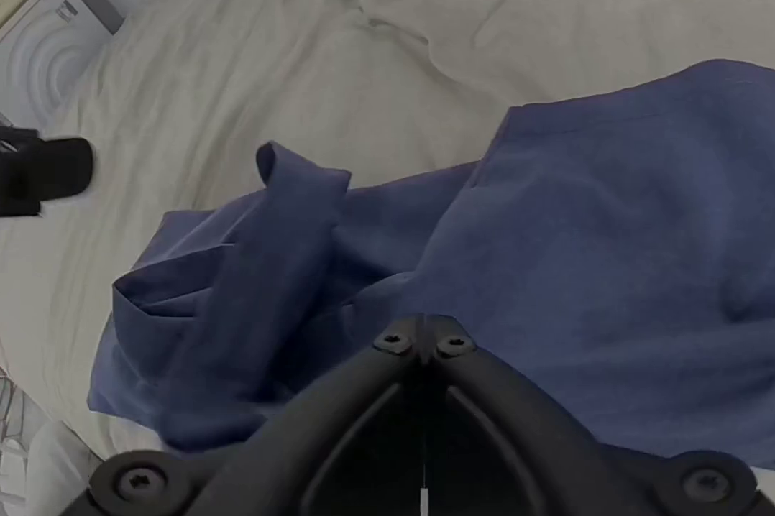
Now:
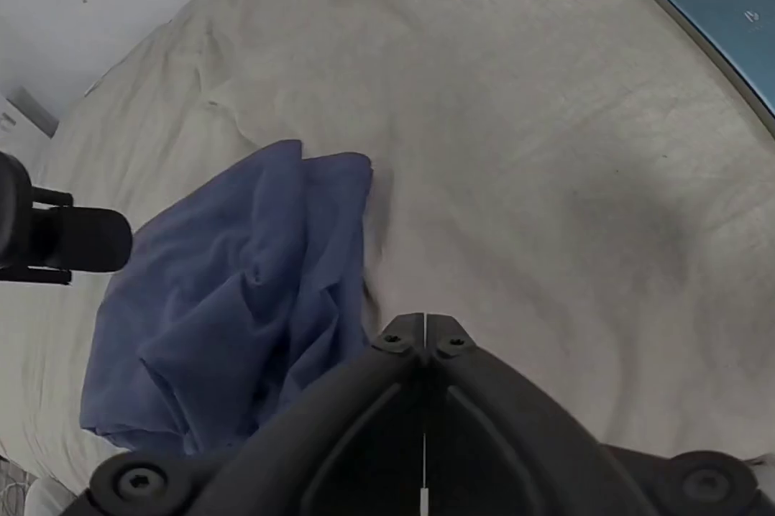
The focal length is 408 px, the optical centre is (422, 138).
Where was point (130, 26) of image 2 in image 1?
out of view
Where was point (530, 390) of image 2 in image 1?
on the gripper
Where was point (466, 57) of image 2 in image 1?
[748, 49]
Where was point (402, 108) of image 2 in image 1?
hidden
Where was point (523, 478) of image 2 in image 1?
on the gripper
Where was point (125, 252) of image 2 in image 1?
moved
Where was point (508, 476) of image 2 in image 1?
on the gripper
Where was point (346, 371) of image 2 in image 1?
on the gripper
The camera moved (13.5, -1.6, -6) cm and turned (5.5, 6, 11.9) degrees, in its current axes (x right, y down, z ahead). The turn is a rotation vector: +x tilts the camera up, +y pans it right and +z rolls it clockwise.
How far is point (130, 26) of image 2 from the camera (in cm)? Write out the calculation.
Same point in image 1: out of view, so can't triangulate
Estimated depth ≈ 114.1 cm
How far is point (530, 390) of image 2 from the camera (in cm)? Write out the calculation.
Same point in image 1: it moves with the camera, so can't triangulate
Estimated depth ≈ 6.8 cm
